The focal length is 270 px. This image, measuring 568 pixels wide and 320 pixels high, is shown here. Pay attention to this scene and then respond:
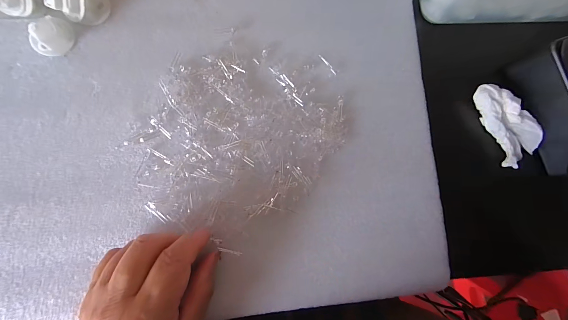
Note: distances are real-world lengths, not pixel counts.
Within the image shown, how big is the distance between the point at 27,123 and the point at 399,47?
337mm

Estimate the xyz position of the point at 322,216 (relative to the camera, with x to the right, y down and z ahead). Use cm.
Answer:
(3.4, 5.0, 23.4)

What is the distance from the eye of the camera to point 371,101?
25.4cm

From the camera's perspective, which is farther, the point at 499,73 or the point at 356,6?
the point at 499,73

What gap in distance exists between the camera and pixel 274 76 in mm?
241

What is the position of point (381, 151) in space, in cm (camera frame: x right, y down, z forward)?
(9.2, -0.8, 24.9)

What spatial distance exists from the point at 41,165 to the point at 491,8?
0.435 metres

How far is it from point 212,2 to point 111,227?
0.706 ft

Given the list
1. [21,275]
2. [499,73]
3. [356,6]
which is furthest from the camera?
[499,73]

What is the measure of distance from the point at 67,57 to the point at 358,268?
30.7 cm

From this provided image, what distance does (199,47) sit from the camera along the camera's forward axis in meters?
0.238

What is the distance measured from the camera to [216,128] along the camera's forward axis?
0.229 meters

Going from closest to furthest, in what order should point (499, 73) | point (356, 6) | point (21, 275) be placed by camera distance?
point (21, 275) < point (356, 6) < point (499, 73)

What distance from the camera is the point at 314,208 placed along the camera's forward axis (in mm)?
234

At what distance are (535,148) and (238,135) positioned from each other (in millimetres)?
296

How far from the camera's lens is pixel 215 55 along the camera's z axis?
23.8 centimetres

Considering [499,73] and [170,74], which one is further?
[499,73]

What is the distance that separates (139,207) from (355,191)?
0.608ft

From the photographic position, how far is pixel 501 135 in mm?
270

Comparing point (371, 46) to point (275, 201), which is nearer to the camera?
point (275, 201)

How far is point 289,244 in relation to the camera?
9.06 inches

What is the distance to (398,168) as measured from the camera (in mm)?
250

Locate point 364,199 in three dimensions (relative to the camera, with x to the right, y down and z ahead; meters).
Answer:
(0.073, 0.036, 0.242)
